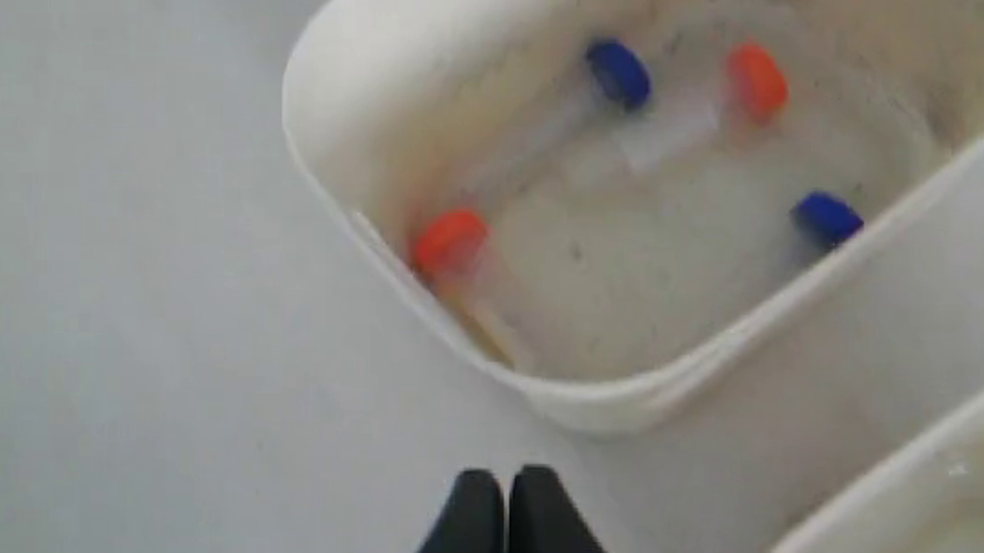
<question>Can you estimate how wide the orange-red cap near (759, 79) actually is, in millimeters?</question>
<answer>22 mm</answer>
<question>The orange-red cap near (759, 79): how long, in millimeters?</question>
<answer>38 mm</answer>
